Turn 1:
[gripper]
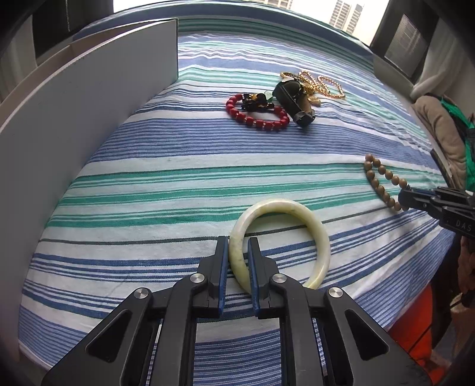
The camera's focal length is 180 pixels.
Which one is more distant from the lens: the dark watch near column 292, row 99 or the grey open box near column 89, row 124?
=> the dark watch
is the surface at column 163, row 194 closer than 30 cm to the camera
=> yes
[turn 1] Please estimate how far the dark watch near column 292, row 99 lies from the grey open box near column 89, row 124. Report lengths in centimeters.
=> about 22.5 cm
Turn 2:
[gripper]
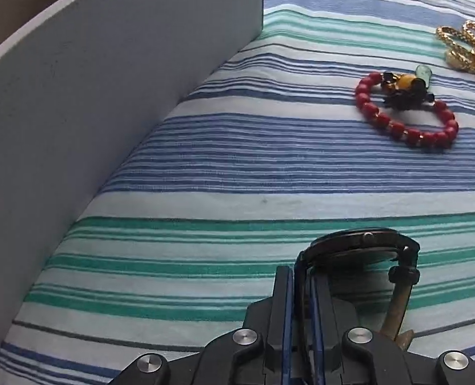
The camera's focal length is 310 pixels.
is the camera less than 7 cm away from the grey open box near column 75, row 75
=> no
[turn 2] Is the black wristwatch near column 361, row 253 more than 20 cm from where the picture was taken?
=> no
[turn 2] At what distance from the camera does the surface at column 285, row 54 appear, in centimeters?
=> about 21.4 cm
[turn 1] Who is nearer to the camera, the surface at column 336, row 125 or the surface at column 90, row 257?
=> the surface at column 90, row 257
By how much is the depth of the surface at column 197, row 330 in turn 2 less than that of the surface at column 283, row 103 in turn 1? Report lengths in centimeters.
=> 7.7 cm
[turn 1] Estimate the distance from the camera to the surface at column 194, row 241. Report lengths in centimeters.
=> about 12.4 cm
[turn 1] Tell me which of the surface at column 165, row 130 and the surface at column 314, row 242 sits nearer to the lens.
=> the surface at column 314, row 242
